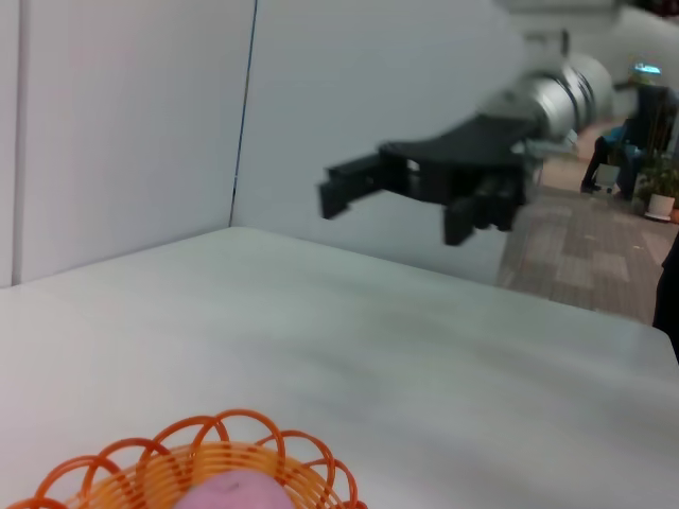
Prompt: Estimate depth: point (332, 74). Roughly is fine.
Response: That's 80 centimetres.

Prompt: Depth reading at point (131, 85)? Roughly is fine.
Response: I'd estimate 62 centimetres.

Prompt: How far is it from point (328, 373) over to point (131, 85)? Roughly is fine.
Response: 35 centimetres or so.

